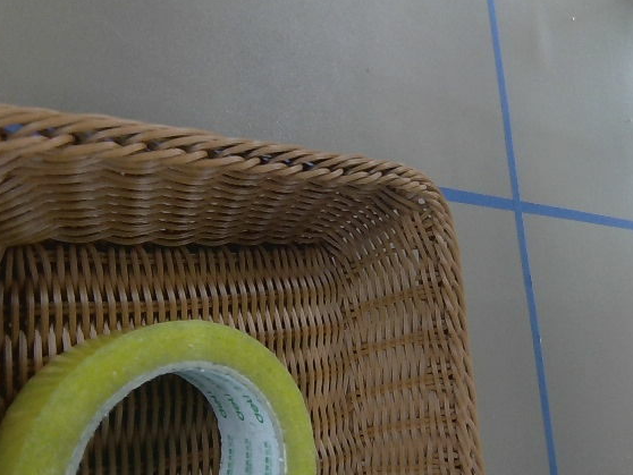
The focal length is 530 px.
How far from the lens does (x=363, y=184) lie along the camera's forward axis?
0.252 meters

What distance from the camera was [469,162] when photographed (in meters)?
0.423

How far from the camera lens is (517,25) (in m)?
0.511

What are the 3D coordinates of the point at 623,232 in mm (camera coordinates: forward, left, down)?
(564, -328, -5)

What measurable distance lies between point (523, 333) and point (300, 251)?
0.758ft

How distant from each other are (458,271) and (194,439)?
0.159m

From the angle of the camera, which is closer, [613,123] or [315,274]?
[315,274]

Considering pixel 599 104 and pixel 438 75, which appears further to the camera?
pixel 599 104

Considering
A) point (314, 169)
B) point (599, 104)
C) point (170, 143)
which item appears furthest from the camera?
point (599, 104)

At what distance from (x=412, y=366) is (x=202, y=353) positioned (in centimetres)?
13.6

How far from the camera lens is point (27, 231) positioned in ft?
0.668

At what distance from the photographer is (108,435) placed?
21.4cm

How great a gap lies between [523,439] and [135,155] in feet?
1.166

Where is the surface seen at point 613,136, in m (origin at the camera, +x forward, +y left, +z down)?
(0.593, -0.332, -0.113)

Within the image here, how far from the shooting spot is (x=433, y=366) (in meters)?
0.281

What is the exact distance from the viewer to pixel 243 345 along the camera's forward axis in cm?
20.8

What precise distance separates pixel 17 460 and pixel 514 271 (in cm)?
37.6

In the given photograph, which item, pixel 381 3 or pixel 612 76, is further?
pixel 612 76

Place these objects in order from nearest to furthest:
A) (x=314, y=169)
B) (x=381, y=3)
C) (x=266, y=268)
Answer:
1. (x=314, y=169)
2. (x=266, y=268)
3. (x=381, y=3)

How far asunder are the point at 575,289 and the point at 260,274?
0.342 m

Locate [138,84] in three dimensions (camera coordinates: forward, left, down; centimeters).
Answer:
(26.9, 9.0, -7.8)

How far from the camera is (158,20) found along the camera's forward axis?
0.283 meters

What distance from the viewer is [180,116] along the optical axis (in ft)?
0.920
